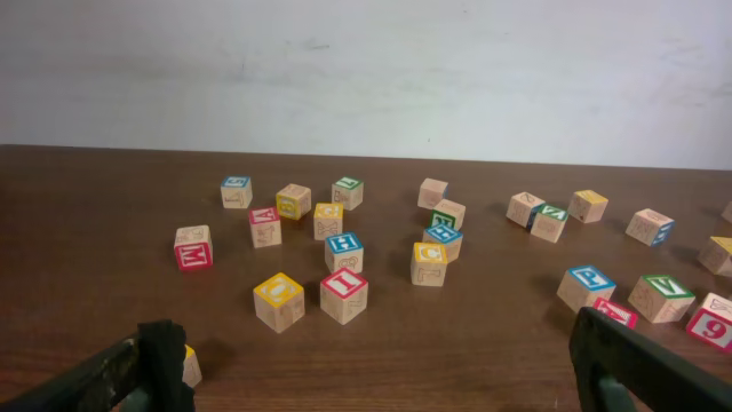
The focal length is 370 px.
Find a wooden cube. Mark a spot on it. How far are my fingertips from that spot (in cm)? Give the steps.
Where the fingertips would meet: pixel (362, 338), depth: about 9.5 cm
Wooden cube: pixel (661, 299), depth: about 32.7 cm
Forward = object depth - fingertip depth = 32.7 - 9.5 = 23.2 cm
Right of the fingertips: about 26.4 cm
Down from the fingertips: about 4.8 cm
Total distance = sqrt(forward^2 + right^2 + down^2) = sqrt(23.2^2 + 26.4^2 + 4.8^2) = 35.5 cm
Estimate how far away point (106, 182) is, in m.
0.509
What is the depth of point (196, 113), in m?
0.588
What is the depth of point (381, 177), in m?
0.564
